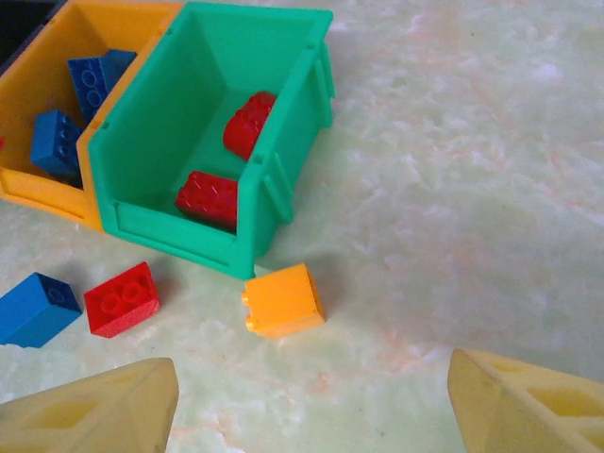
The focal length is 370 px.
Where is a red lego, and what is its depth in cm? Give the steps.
Location: (121, 297)
Endpoints: (88, 320), (155, 284)
Size in the image = √((155 − 88)² + (320 − 284)²) = 76 px
Physical size ≈ 5.0 cm
Distance from the camera = focal length × physical size ÷ size in the image = 370 × 5.0 ÷ 76 = 24.3 cm
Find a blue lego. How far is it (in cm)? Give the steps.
Location: (39, 307)
Endpoints: (14, 287), (52, 337)
Size in the image = √((52 − 14)² + (337 − 287)²) = 63 px
Physical size ≈ 4.4 cm
Distance from the camera = focal length × physical size ÷ size in the image = 370 × 4.4 ÷ 63 = 25.8 cm
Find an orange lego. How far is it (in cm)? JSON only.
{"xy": [282, 301], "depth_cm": 21.4}
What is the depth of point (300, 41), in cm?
26.1
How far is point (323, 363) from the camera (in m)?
0.225
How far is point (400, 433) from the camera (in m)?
0.201
